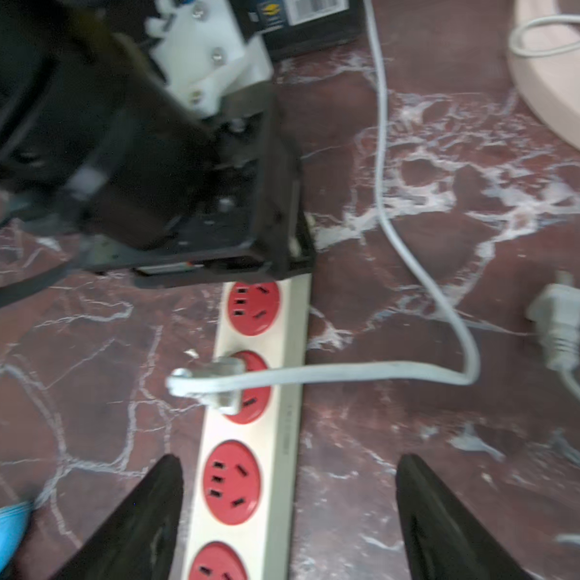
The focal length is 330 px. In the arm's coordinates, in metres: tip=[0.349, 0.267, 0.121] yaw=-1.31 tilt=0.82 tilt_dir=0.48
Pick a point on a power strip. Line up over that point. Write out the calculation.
Power strip: at (242, 550)
Spot straight below the gripper: (331, 438)
Gap right in the picture: about -0.042 m
Gap up in the picture: about -0.047 m
Picture right, in the arm's axes = (cos(yaw), sin(yaw)) = (cos(-1.31), sin(-1.31)) = (0.258, -0.966)
Picture up, in the arm's axes = (-sin(yaw), cos(yaw)) = (0.966, 0.258)
Move = gap right * picture right + gap up * picture up = -0.042 * (0.258, -0.966) + (-0.047) * (0.966, 0.258) = (-0.056, 0.028) m
Goal = tip + move = (0.349, 0.267) + (-0.056, 0.028) = (0.293, 0.295) m
Length of the move = sqrt((-0.056)^2 + 0.028^2) = 0.063 m
Lined up before the move (within 0.02 m)? 0.063 >= 0.02, so no
